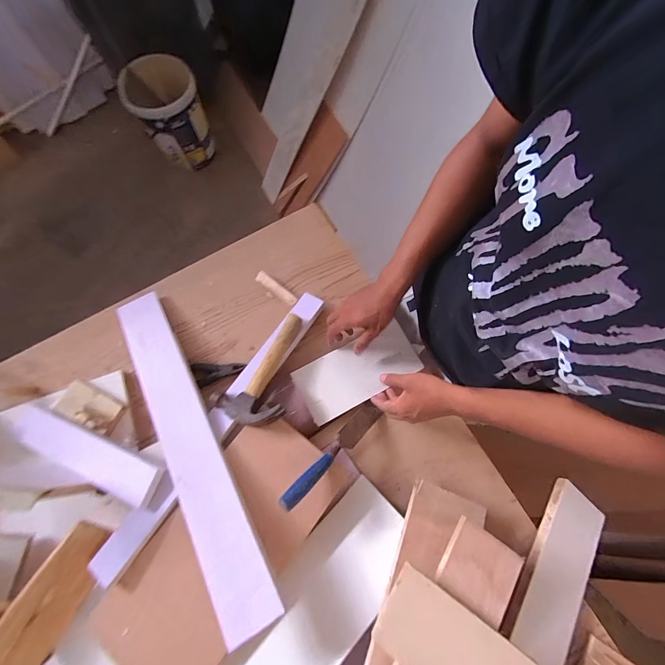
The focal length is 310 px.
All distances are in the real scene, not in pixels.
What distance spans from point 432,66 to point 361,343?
109.8 centimetres

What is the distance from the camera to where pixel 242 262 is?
0.667 m

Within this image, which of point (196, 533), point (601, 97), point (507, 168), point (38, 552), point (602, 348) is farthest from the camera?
point (38, 552)

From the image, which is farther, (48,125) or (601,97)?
(48,125)

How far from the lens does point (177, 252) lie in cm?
149.1

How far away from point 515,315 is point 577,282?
0.090m

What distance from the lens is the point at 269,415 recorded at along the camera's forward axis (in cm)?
50.4

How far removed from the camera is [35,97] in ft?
4.628

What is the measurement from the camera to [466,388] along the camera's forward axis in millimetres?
435

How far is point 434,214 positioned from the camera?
0.445 metres

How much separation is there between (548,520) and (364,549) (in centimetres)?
32.1

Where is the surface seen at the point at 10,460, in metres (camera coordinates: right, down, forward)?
(-0.546, 0.216, 0.521)

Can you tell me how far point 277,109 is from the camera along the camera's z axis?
3.955 feet

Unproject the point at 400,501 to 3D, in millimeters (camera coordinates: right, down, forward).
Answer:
(120, 299, 545)

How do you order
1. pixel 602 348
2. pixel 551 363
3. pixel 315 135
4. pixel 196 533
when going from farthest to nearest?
pixel 315 135
pixel 196 533
pixel 551 363
pixel 602 348

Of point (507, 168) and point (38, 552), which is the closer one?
point (507, 168)

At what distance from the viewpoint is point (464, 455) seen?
22.29 inches

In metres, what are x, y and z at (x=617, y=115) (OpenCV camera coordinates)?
(0.174, -0.132, 0.187)

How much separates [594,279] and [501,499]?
473mm

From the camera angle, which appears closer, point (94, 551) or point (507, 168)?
point (507, 168)

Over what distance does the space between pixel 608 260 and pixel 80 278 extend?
1.787 m

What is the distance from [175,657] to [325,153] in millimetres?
1438

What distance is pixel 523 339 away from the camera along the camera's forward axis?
0.364 m
